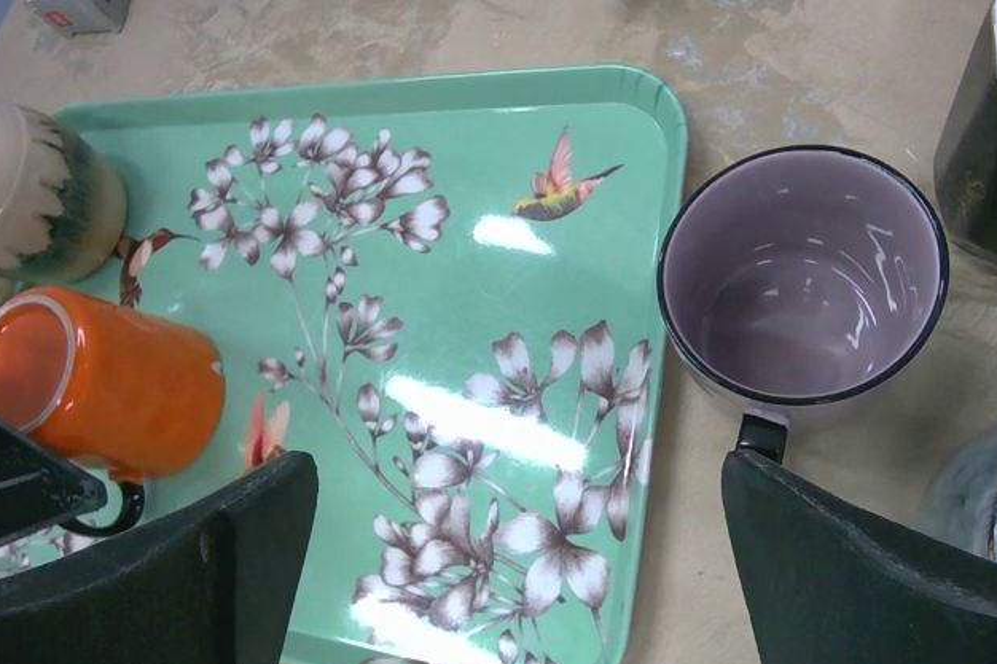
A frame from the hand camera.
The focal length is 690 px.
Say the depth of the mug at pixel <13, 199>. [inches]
14.7 inches
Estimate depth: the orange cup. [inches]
12.4 inches
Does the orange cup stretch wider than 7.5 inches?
No
